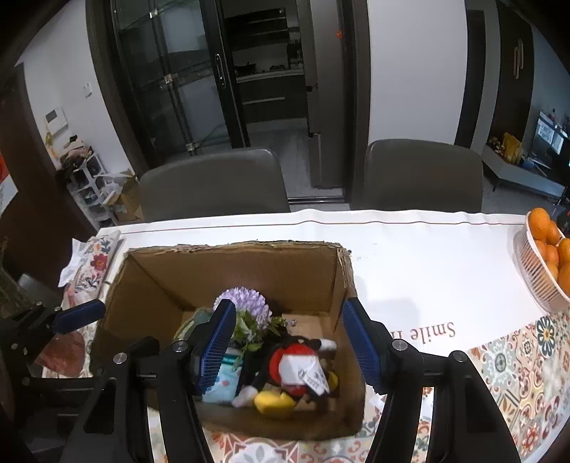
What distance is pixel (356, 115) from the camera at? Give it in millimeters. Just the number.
972
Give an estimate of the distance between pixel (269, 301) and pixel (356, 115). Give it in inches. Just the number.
43.4
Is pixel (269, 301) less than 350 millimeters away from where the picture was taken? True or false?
True.
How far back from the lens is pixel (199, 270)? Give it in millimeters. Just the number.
217
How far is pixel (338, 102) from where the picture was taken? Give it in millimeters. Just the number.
1103
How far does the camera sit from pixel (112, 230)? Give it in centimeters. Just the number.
48.8
